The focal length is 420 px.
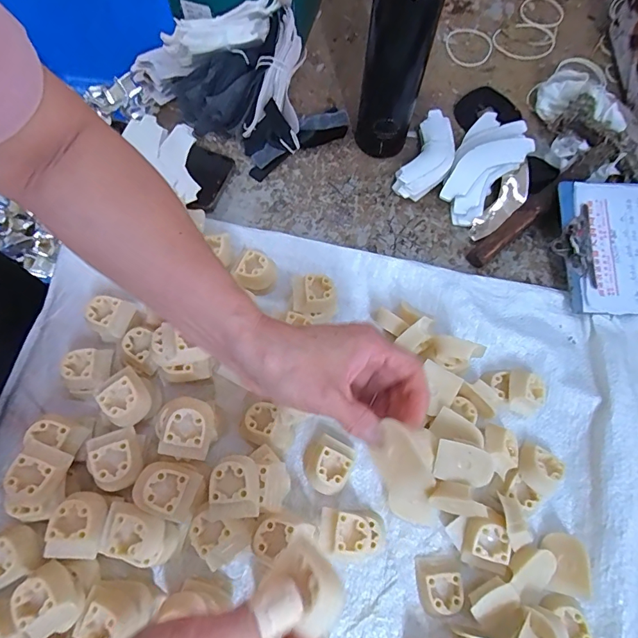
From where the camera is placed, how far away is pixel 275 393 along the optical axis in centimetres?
25.4

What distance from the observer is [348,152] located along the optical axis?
529mm

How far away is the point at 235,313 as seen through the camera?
0.852ft

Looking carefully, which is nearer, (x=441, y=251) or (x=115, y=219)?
(x=115, y=219)

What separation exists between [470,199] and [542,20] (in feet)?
1.176

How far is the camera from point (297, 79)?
57.1 centimetres

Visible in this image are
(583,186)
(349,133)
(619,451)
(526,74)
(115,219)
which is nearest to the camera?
(115,219)

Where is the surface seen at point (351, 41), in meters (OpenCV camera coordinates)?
(0.047, -0.392, 0.589)

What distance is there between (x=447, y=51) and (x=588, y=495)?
587 millimetres

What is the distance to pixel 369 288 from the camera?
1.533 ft

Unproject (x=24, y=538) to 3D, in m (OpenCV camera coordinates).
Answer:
(-0.240, 0.179, 0.345)

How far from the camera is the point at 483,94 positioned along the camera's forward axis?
56.1 cm

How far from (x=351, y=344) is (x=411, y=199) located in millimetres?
298

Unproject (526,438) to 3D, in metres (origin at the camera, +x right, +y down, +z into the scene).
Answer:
(0.205, 0.117, 0.406)

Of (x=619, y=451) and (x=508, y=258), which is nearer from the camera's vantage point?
(x=619, y=451)

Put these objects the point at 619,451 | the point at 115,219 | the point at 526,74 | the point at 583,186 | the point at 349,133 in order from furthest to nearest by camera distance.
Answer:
the point at 526,74 → the point at 349,133 → the point at 583,186 → the point at 619,451 → the point at 115,219

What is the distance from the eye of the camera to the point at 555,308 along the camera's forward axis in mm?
448

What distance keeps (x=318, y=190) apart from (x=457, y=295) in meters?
0.209

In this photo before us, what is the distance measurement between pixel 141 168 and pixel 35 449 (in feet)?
0.805

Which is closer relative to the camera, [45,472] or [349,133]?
[45,472]

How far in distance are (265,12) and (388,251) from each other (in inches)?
12.54

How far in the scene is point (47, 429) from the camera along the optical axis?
0.364 metres

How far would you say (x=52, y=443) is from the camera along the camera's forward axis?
361 millimetres
